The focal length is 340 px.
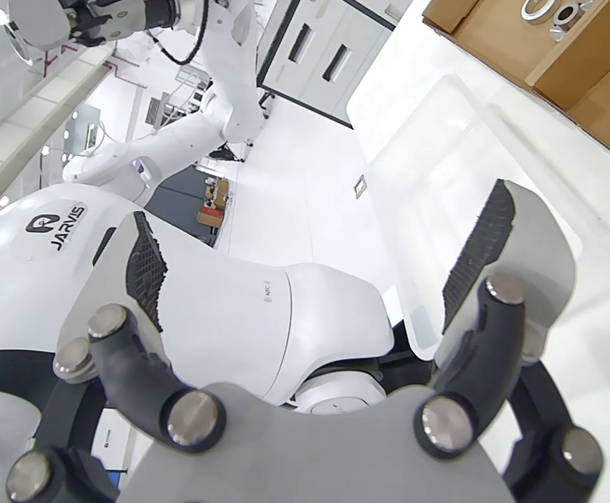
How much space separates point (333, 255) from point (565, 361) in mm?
2083

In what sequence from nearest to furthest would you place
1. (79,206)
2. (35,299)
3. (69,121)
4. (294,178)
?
(35,299) < (79,206) < (294,178) < (69,121)

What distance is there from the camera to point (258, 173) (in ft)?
15.271

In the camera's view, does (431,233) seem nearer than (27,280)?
No

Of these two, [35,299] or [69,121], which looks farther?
[69,121]

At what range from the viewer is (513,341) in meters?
0.068

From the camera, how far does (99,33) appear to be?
1.066 ft

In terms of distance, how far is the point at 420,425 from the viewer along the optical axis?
6.0 centimetres

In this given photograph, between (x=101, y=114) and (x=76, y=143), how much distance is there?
0.620 meters

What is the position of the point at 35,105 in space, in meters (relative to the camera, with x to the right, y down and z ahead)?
(-4.090, -2.162, 4.790)

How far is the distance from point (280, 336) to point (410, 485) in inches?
18.51

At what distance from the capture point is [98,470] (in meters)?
0.072

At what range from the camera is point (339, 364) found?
0.553 m

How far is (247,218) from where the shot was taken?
4.439 metres

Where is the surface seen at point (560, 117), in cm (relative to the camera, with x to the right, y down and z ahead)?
(29.4, -15.1, 34.4)

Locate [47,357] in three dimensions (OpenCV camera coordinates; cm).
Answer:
(-26.1, 10.6, 36.4)

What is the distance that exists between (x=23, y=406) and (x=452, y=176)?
0.576 meters

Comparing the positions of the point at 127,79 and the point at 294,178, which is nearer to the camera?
the point at 294,178

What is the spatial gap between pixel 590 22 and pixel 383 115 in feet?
1.602

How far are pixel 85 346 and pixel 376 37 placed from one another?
1.136 meters

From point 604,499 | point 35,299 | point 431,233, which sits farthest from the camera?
point 431,233

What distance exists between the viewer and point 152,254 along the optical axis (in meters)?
0.111

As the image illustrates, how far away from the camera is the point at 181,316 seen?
46.9cm
